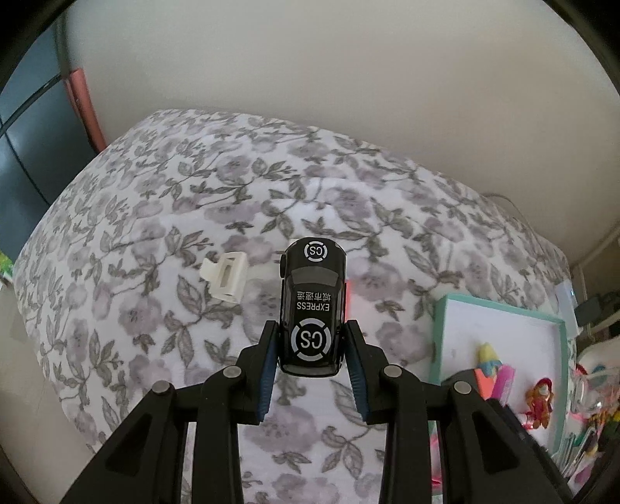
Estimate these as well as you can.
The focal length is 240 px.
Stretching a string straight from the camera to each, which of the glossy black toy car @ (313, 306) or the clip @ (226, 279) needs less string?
the glossy black toy car

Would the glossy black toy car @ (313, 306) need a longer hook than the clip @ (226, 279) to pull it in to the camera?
no

